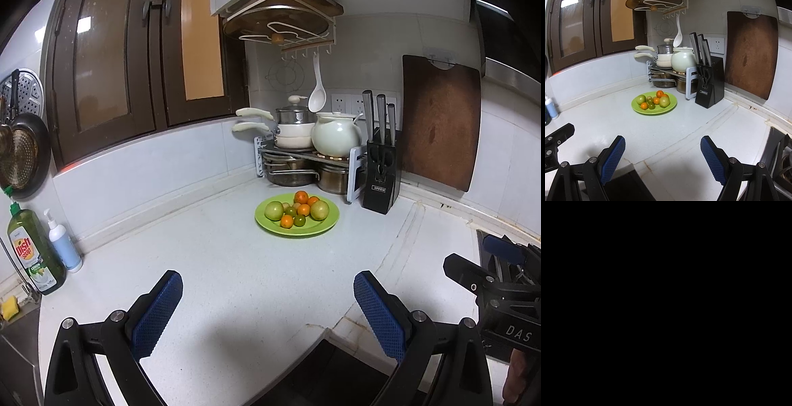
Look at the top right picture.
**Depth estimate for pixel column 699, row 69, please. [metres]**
Pixel column 699, row 69 is at a depth of 0.463 metres.

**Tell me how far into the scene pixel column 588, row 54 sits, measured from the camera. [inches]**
Pixel column 588, row 54 is at a depth of 22.3 inches.

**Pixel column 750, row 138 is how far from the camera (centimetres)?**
The estimated depth of pixel column 750, row 138 from the camera is 32.0 centimetres.

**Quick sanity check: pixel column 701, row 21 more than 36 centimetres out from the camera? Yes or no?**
Yes.

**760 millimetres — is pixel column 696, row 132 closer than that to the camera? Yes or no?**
Yes.

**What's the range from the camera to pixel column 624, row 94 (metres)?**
The camera sees pixel column 624, row 94 at a depth of 0.664 metres.

